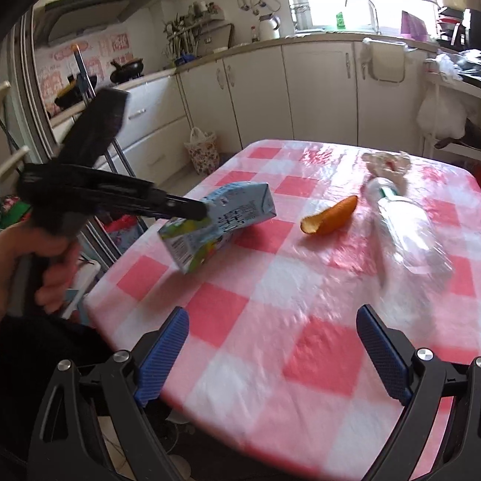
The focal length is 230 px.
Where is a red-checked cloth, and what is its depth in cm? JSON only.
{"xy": [273, 369], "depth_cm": 15.3}
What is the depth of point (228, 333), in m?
0.180
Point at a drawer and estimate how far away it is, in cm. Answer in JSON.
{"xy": [156, 157], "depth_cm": 119.5}
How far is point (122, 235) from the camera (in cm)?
73.8
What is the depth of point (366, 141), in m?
1.035
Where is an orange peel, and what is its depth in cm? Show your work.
Location: (331, 219)
Edges: (327, 208), (337, 229)
Span in pixels = √((337 - 327)² + (229 - 208)²) = 23 px
True span ≈ 2.6 cm
Distance from the camera = focal length · true span / span in pixels = 230 · 2.6 / 23 = 26.0 cm
